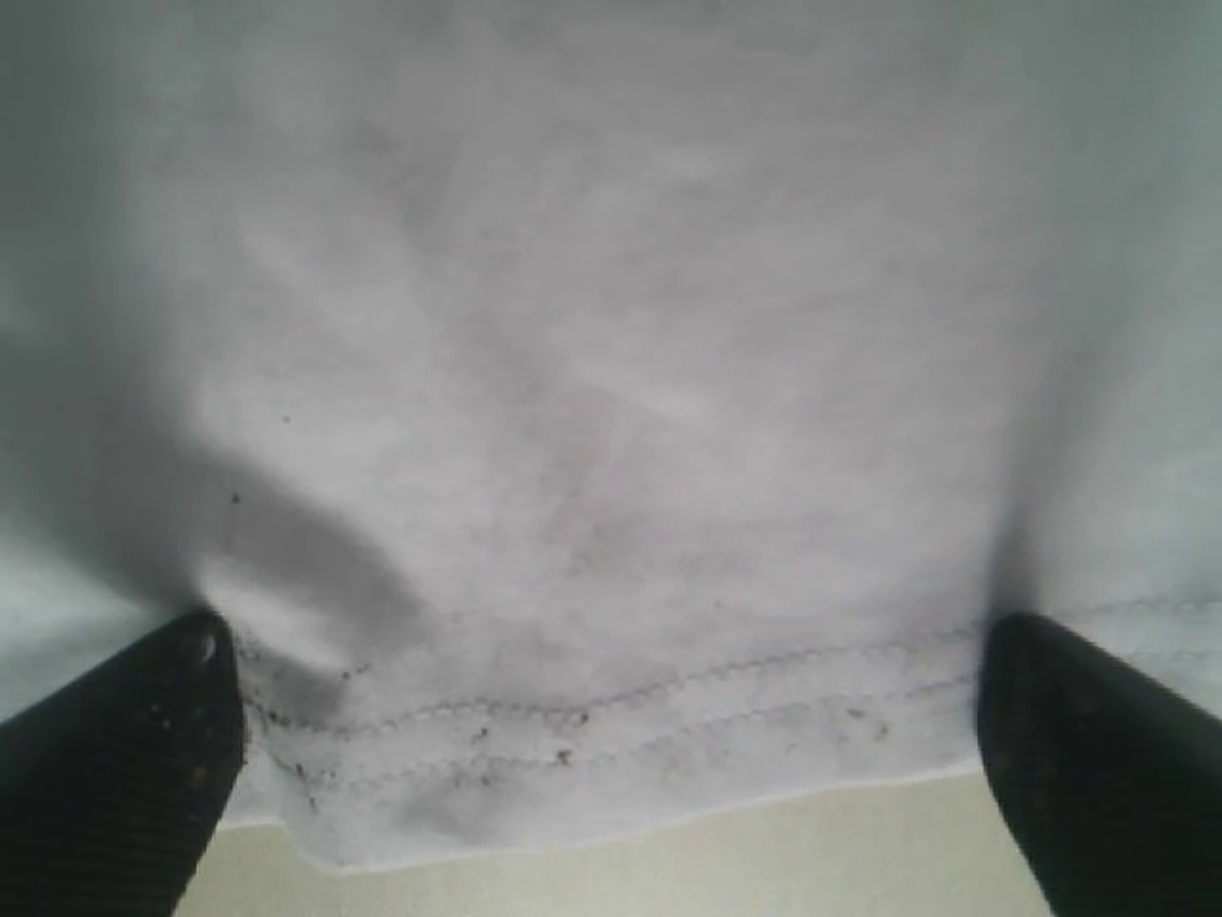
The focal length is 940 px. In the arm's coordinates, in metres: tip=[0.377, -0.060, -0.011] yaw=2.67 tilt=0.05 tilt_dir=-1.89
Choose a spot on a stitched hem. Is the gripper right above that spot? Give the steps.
Stitched hem: pixel (611, 734)
Spot straight below the gripper: (620, 669)
Offset right in the image ≈ -0.001 m
Offset up in the image ≈ -0.009 m
Image right, in the arm's axes = (cos(yaw), sin(yaw)) = (cos(2.67), sin(2.67)) = (-0.891, 0.454)
Image up, in the arm's axes = (-sin(yaw), cos(yaw)) = (-0.454, -0.891)
Move = offset right * image right + offset up * image up = -0.001 * (-0.891, 0.454) + (-0.009) * (-0.454, -0.891) = (0.005, 0.008) m
New position = tip + move = (0.377, -0.060) + (0.005, 0.008) = (0.382, -0.052) m
Distance to move = sqrt(0.005^2 + 0.008^2) = 0.009 m
Lined up (within 0.02 m)? 0.009 < 0.02, so yes
